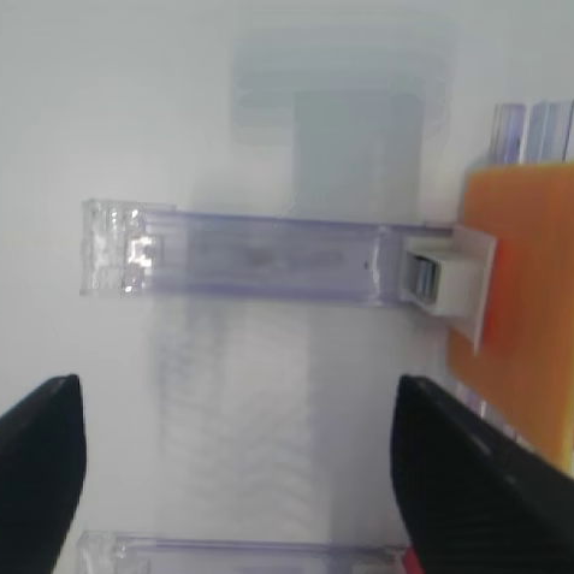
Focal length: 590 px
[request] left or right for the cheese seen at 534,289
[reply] Right
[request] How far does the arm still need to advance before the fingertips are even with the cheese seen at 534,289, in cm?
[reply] 5.8 cm
